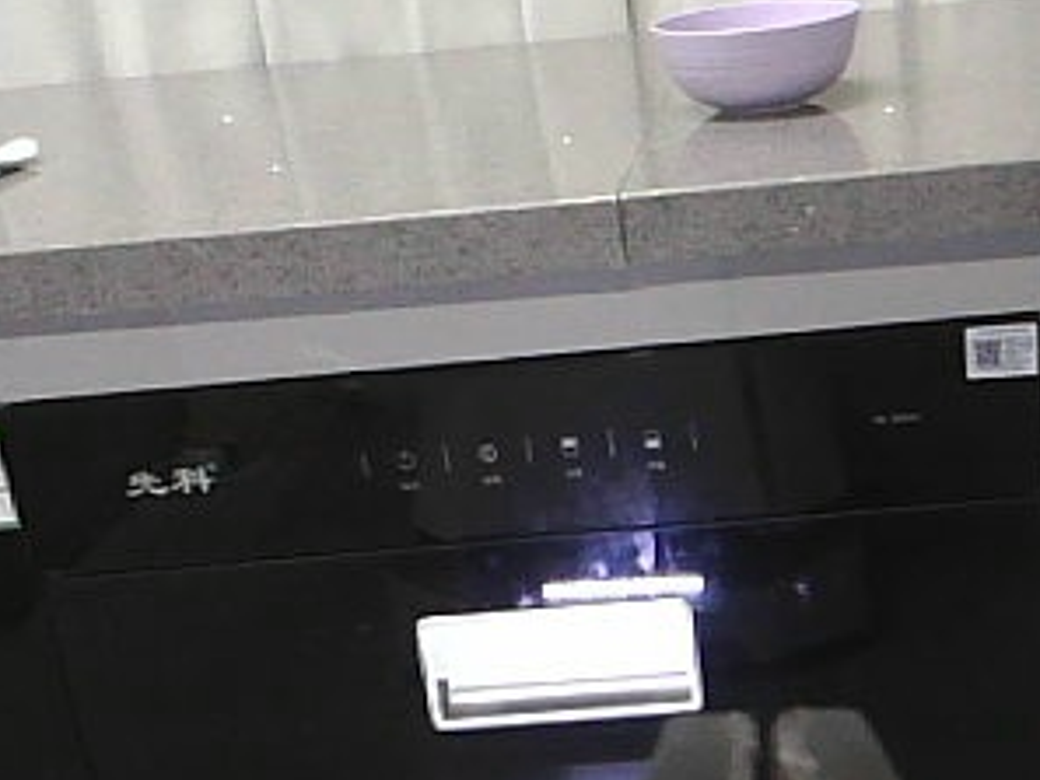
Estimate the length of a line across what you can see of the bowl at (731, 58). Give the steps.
True size ≈ 11.4 cm
Opposite edges: (662, 65), (847, 49)
Size in the image = √((847 − 662)² + (65 − 49)²) = 186 px
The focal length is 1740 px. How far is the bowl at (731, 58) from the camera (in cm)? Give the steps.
Distance = focal length × true size ÷ size in the image = 1740 × 11.4 ÷ 186 = 106.6 cm
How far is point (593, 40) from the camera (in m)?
1.492
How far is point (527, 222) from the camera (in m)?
0.918
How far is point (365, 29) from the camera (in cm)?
153.6
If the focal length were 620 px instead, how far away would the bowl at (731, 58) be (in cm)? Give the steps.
Distance = focal length × true size ÷ size in the image = 620 × 11.4 ÷ 186 = 38.0 cm
